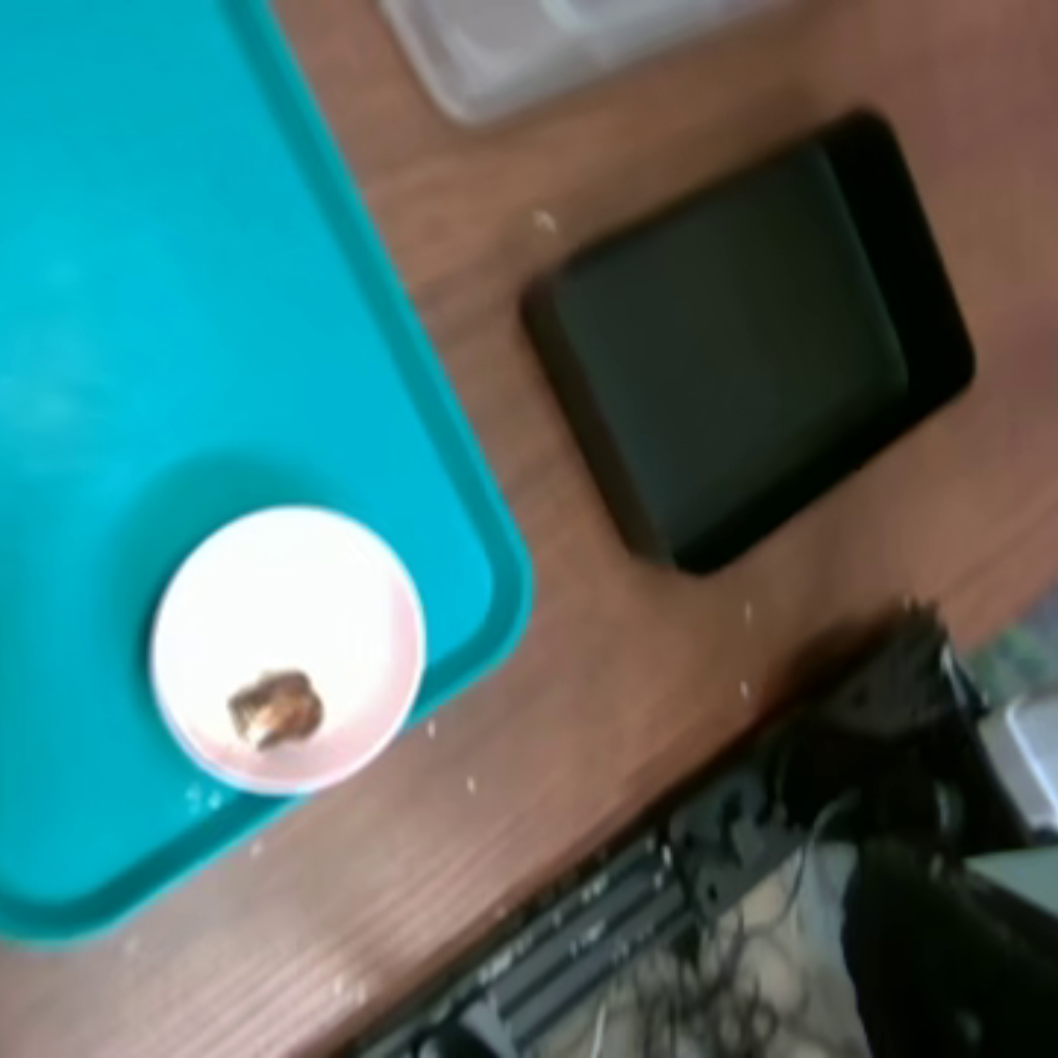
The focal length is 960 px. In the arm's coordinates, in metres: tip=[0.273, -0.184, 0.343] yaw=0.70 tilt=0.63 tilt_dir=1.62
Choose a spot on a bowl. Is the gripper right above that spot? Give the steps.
Bowl: at (289, 603)
Where the gripper would land: (63, 630)
Gap right in the picture ≈ 0.097 m
Gap up in the picture ≈ 0.011 m
Picture right, in the arm's axes = (cos(yaw), sin(yaw)) = (cos(0.70), sin(0.70)) = (0.765, 0.644)
Picture up, in the arm's axes = (-sin(yaw), cos(yaw)) = (-0.644, 0.765)
Move = gap right * picture right + gap up * picture up = 0.097 * (0.765, 0.644) + 0.011 * (-0.644, 0.765) = (0.067, 0.071) m
New position = tip + move = (0.273, -0.184) + (0.067, 0.071) = (0.340, -0.113) m
Length of the move = sqrt(0.067^2 + 0.071^2) = 0.098 m
Lined up (within 0.02 m)? 0.098 >= 0.02, so no
